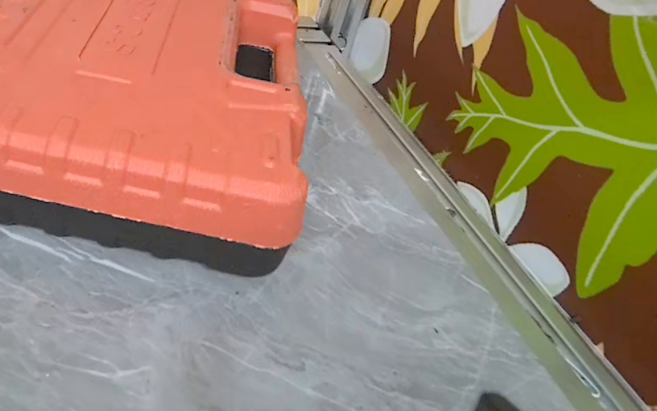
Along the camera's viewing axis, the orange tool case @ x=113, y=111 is 9.3 inches out.
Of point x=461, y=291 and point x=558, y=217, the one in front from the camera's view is point x=461, y=291.
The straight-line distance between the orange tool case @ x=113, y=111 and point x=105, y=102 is 0.3 inches.
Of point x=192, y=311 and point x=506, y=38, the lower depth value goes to point x=192, y=311.
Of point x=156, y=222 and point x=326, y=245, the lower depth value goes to point x=156, y=222.
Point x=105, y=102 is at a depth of 9.4 inches.
